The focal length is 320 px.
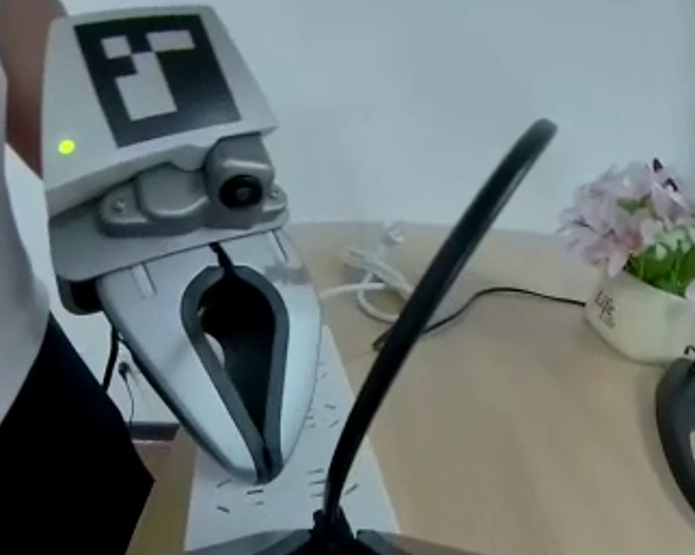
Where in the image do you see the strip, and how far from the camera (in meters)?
(290, 484), 0.123 meters

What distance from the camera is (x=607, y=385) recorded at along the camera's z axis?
237 mm

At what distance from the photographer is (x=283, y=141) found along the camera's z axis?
2.344 feet

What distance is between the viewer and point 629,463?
0.518ft

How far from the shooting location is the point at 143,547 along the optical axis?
0.353ft

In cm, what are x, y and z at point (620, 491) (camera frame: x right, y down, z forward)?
(17.4, 11.8, 13.9)

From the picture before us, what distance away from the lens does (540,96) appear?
27.26 inches

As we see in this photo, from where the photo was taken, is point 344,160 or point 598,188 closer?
point 598,188

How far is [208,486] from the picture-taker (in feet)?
0.39

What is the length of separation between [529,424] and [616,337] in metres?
0.19

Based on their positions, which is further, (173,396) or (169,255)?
(169,255)

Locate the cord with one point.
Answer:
(428, 290)

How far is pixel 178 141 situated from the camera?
11.3 centimetres

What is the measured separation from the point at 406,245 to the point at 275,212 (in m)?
0.46

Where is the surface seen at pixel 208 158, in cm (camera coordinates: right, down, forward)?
(-5.3, -4.8, 12.5)

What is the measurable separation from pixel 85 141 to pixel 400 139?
0.71m

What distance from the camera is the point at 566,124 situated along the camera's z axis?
28.09 inches

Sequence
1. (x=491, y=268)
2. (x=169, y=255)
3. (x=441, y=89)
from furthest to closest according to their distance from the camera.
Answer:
(x=441, y=89) > (x=491, y=268) > (x=169, y=255)

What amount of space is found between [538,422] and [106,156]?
27.7 centimetres
